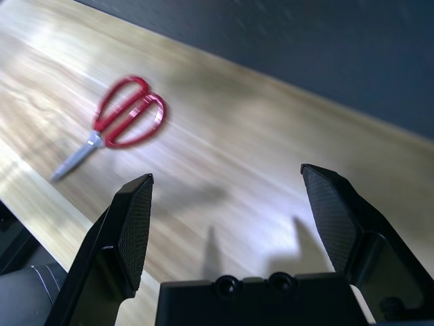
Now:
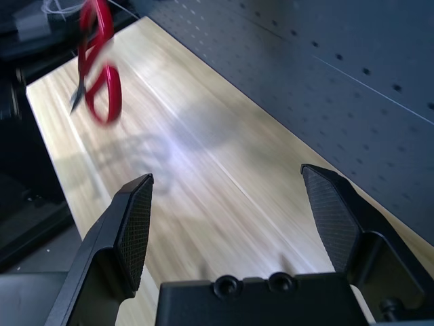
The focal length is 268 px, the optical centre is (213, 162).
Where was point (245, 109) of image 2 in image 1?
[152, 42]
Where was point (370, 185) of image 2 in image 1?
[286, 68]
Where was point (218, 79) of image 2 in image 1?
[117, 21]
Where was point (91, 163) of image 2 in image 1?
[11, 151]
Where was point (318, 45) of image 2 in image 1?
out of view
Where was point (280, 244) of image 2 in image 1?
[219, 157]
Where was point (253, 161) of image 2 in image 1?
[173, 90]
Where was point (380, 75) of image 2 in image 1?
out of view
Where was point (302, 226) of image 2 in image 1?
[235, 132]
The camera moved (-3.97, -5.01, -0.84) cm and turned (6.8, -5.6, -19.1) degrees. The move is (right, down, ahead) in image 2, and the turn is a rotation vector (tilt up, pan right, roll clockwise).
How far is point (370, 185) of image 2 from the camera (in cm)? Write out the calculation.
Same point in image 1: (286, 68)
Lens distortion: small
With the camera's turn undone = (286, 68) rotated by (-6.8, 5.6, 19.1) degrees = (334, 132)
Shift in y = 132 − 185 = -53 px
Pixels from centre = 132 − 162 = -30 px
Depth = (focal length × move down − pixels from centre × move ahead) ÷ shift = (268 × (-5.01) − (-30) × (-0.84)) ÷ (-53) = (-1342.68 − 25.2) ÷ (-53) = -1367.88 ÷ (-53) = 25.8 cm
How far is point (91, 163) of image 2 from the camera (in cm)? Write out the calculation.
Same point in image 1: (11, 151)
Lens distortion: small
With the camera's turn undone = (11, 151) rotated by (-6.8, 5.6, 19.1) degrees = (59, 125)
Shift in y = 125 − 163 = -38 px
Pixels from centre = 125 − 162 = -37 px
Depth = (focal length × move down − pixels from centre × move ahead) ÷ shift = (268 × (-5.01) − (-37) × (-0.84)) ÷ (-38) = (-1342.68 − 31.08) ÷ (-38) = -1373.76 ÷ (-38) = 36.2 cm
